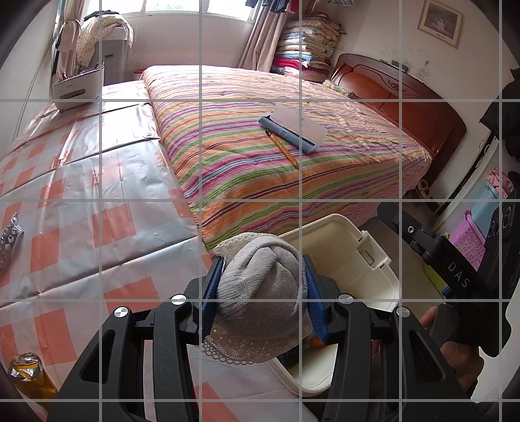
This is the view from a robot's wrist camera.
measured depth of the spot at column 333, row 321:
6.4 cm.
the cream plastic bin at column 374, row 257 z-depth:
27.0 cm.
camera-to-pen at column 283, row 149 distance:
38.6 cm.
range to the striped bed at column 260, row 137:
40.5 cm.
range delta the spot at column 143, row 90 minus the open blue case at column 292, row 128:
10.3 cm.
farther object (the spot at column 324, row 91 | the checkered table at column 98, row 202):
The spot at column 324, row 91.
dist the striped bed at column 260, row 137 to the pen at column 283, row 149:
6.1 cm.
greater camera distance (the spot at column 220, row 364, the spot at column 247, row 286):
The spot at column 220, row 364.
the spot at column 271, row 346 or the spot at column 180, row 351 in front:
The spot at column 180, row 351.
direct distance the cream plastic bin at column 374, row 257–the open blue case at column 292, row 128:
32.5 cm.
